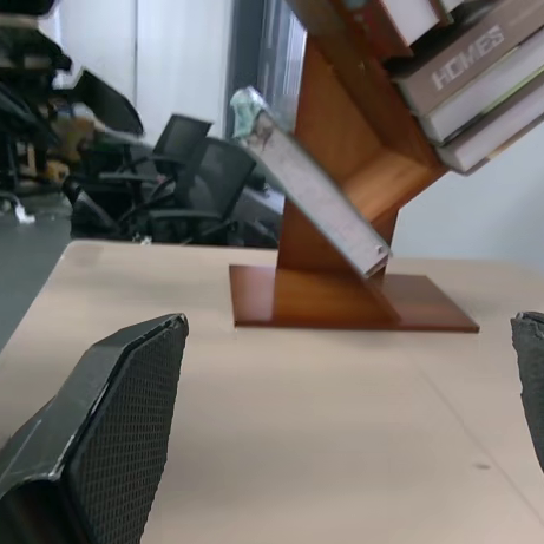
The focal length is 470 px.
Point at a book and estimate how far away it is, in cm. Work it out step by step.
Location: (314, 177)
Edges: (287, 198), (321, 170)
Size in the image = √((321 − 287)² + (198 − 170)²) = 44 px
Actual size ≈ 3.6 cm
Distance = focal length × actual size / size in the image = 470 × 3.6 / 44 = 38.5 cm
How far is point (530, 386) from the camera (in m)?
0.094
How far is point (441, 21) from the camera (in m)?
0.353
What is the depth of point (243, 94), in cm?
44.0
